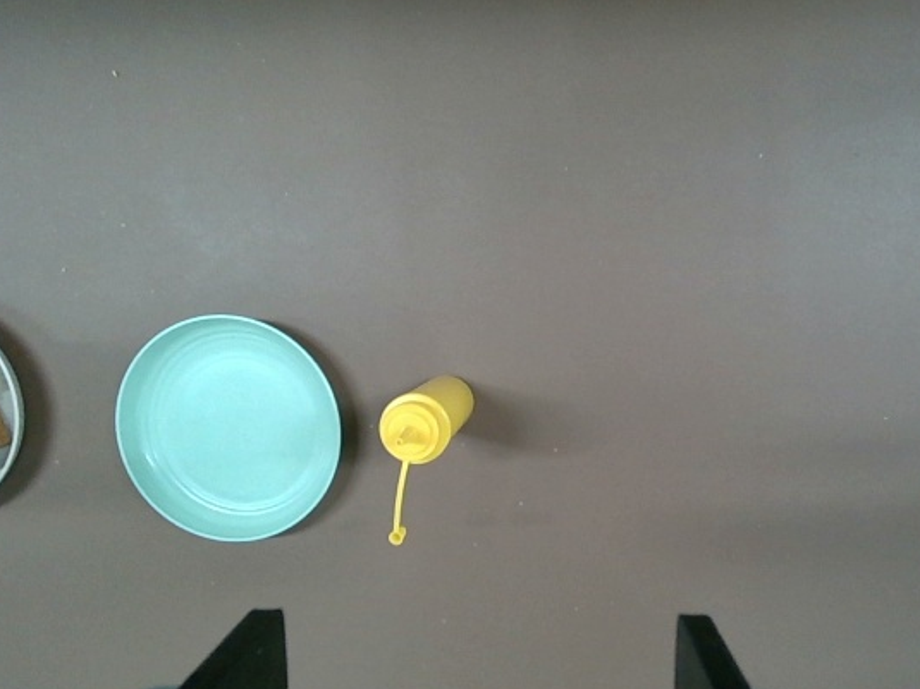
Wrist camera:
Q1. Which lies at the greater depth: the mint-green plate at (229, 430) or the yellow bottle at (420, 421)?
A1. the mint-green plate

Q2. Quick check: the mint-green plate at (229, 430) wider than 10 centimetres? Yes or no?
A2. yes

